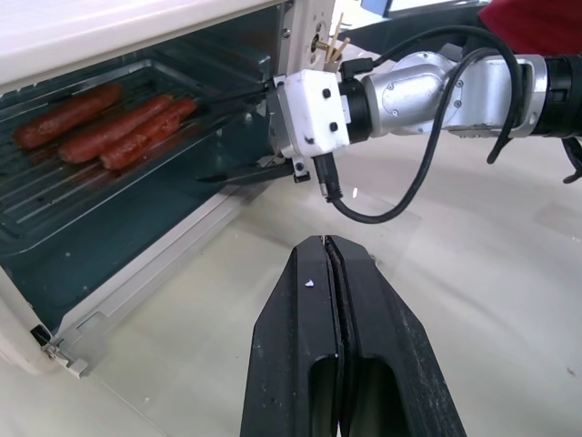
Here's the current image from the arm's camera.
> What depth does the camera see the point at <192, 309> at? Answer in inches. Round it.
10in
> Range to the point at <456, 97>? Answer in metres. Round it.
0.25m
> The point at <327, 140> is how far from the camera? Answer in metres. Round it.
0.22m
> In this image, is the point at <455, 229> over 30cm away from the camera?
yes
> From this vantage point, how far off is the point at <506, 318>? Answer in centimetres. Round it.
30cm
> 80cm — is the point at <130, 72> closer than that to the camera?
yes
